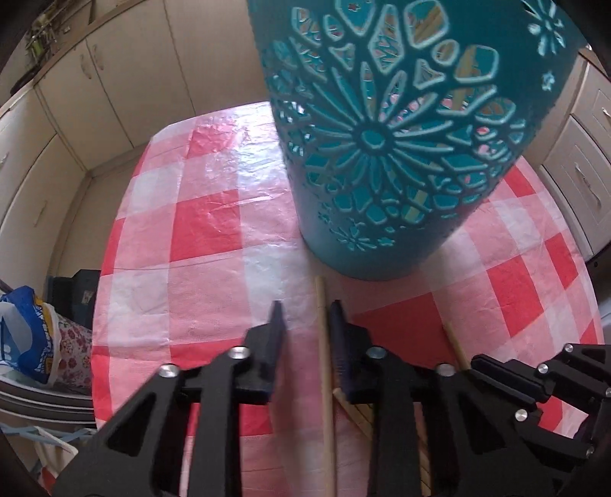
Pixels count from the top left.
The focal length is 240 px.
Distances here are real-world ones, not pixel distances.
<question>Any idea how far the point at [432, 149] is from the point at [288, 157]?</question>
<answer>About 5.4 centimetres</answer>
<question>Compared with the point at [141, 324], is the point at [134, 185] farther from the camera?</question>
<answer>Yes</answer>
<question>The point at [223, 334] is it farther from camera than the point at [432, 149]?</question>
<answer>Yes</answer>
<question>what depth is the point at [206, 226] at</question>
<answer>About 15.9 centimetres</answer>
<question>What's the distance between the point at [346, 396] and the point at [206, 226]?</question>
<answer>About 14.2 centimetres</answer>
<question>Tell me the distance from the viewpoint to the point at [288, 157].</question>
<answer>About 8.5 centimetres</answer>
